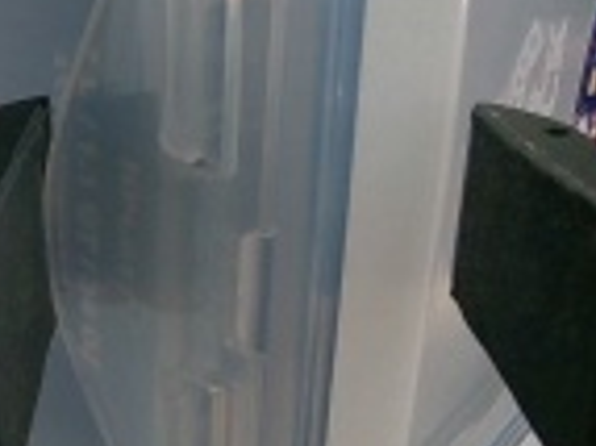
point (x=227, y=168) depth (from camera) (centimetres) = 10.2
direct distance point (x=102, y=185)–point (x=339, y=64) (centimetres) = 3.6
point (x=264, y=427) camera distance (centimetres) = 10.9
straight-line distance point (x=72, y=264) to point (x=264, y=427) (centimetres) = 3.4
